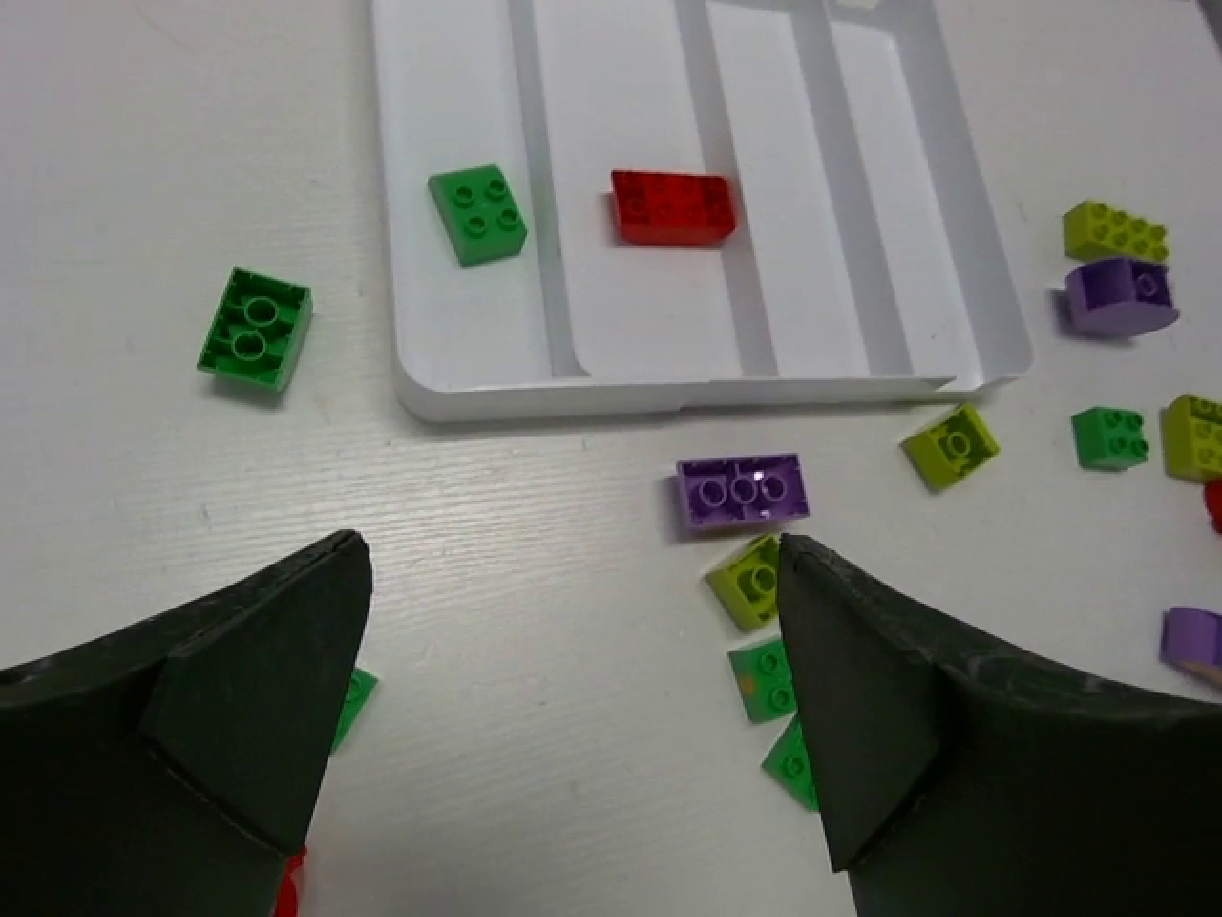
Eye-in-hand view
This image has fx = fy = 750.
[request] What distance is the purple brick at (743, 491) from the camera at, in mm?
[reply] 359 millimetres
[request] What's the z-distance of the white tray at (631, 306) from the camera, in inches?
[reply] 15.0 inches
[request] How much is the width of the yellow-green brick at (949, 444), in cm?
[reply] 4.3 centimetres
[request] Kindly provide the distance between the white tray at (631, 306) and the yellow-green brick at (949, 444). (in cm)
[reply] 18.4 centimetres
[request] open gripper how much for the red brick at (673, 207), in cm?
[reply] 3.7 centimetres
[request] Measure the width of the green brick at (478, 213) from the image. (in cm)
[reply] 3.5 centimetres
